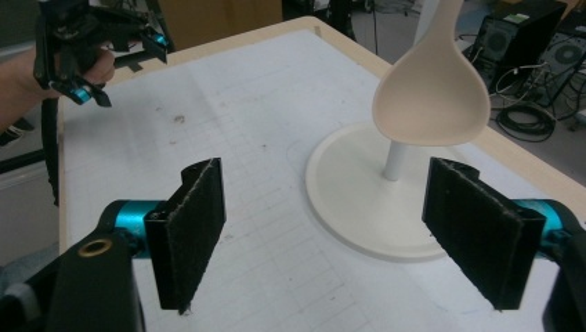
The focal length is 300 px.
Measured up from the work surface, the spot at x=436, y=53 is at 18 centimetres.
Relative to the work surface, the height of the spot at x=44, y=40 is 16 centimetres.
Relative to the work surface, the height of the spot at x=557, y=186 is 0 centimetres.
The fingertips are 20 centimetres off the work surface.
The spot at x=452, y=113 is 14 centimetres above the work surface.
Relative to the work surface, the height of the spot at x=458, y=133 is 13 centimetres.
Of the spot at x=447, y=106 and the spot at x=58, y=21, the spot at x=58, y=21 is higher.
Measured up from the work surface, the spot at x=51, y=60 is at 14 centimetres.
